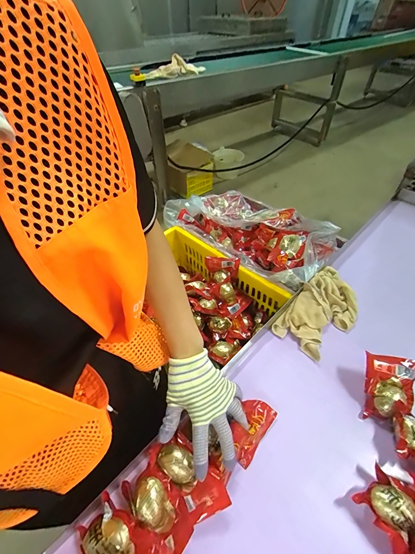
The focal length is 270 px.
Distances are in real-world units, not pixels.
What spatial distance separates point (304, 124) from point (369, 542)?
2766 millimetres

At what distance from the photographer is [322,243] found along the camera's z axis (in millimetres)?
721

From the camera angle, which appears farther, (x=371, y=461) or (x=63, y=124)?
(x=371, y=461)

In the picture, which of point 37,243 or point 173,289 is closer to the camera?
point 37,243

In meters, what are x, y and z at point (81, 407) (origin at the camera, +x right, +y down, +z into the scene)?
(-0.084, 0.087, 0.178)

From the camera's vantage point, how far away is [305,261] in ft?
2.367

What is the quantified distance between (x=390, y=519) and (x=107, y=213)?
48.8 cm

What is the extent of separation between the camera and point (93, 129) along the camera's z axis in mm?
184

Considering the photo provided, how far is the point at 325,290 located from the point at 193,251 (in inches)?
16.46

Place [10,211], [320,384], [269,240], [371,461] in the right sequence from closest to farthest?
[10,211]
[371,461]
[320,384]
[269,240]

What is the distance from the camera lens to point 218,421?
0.383 metres

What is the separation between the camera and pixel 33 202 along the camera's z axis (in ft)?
0.567

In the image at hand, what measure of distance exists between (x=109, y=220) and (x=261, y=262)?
57.5 cm

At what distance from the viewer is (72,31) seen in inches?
6.62

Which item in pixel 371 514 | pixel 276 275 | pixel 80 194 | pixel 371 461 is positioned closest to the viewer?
pixel 80 194

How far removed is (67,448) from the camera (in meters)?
0.308

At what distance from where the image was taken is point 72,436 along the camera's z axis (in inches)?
12.11

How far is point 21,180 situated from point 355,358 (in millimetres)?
570

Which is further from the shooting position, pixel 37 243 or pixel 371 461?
pixel 371 461

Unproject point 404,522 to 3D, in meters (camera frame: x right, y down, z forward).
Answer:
(0.246, 0.306, 0.333)

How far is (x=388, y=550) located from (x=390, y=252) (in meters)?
0.865

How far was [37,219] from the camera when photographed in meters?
0.175

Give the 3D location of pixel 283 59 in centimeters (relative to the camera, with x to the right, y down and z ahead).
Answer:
(65.0, -184.6, 226.1)
